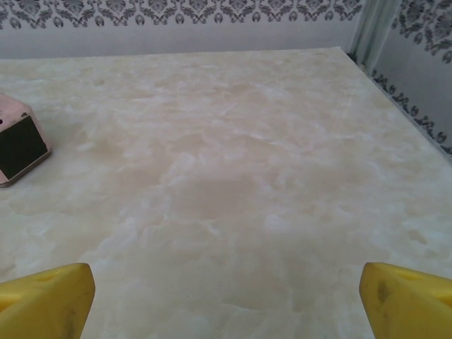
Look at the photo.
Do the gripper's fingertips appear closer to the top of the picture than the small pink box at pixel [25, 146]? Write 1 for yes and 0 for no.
0.
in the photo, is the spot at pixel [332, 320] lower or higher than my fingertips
In the photo, the spot at pixel [332, 320] appears lower than the fingertips.
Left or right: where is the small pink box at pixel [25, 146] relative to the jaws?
Confirmed: left.
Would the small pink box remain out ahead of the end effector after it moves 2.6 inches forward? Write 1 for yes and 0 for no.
1
